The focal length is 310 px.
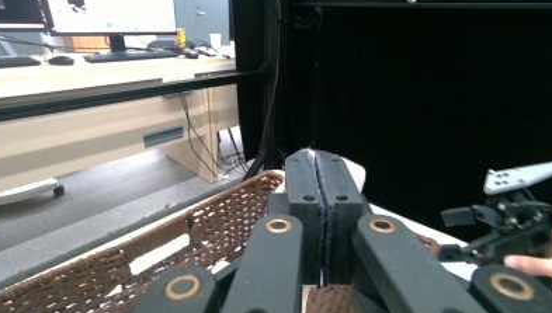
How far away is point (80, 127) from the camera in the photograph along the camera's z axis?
133.0cm

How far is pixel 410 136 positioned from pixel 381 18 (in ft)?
1.656

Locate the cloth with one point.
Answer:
[356, 173]

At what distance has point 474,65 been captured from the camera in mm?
1042

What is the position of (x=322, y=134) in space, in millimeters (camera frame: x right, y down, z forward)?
(254, -122, 1665)

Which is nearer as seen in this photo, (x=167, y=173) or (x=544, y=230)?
(x=544, y=230)

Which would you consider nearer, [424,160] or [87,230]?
[424,160]

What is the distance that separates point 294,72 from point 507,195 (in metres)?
1.356

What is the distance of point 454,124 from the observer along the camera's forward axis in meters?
1.147

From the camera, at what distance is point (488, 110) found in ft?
3.444

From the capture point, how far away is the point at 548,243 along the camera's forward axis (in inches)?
12.97

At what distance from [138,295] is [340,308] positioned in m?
0.248

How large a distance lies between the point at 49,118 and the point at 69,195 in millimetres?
678

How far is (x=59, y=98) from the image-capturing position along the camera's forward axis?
962 mm

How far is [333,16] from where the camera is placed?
1.422 m

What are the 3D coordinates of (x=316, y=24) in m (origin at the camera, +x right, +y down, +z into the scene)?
(0.200, -0.647, 1.495)

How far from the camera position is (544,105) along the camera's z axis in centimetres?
93.1

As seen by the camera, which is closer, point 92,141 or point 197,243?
point 197,243
